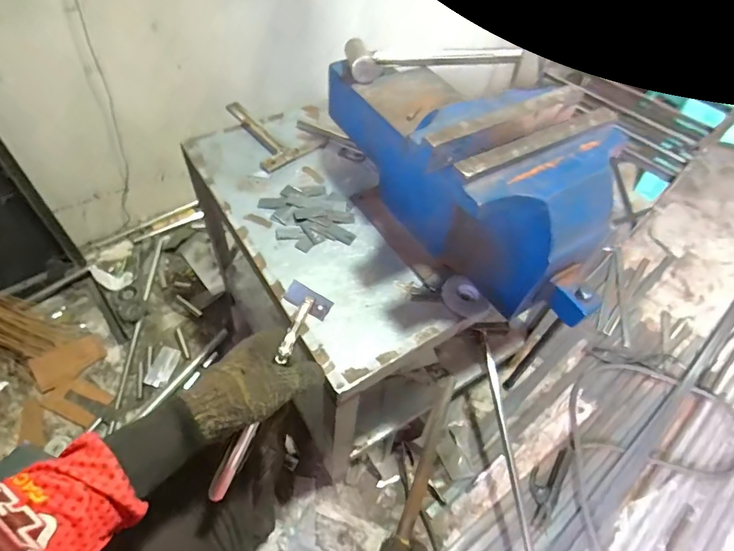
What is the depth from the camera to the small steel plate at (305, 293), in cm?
44.8
